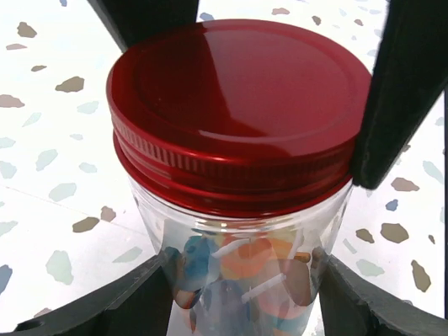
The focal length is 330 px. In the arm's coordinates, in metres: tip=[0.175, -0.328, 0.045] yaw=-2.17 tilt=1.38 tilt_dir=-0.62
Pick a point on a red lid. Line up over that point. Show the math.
Red lid: at (237, 113)
Going straight down, the gripper lands at: (246, 258)
Gap right in the image: about -0.008 m
Gap up in the image: about -0.004 m
Image right, in the arm's axes = (cos(yaw), sin(yaw)) = (cos(-2.17), sin(-2.17)) = (-0.564, -0.826)
Image up, in the arm's axes = (-sin(yaw), cos(yaw)) = (0.826, -0.564)
Move = gap right * image right + gap up * image up = -0.008 * (-0.564, -0.826) + (-0.004) * (0.826, -0.564) = (0.001, 0.009) m
Goal = tip + move = (0.175, -0.328) + (0.001, 0.009) = (0.176, -0.319) m
Length of the move = sqrt(0.001^2 + 0.009^2) = 0.009 m
Lined up to begin with (within 0.02 m)? 0.009 < 0.02, so yes
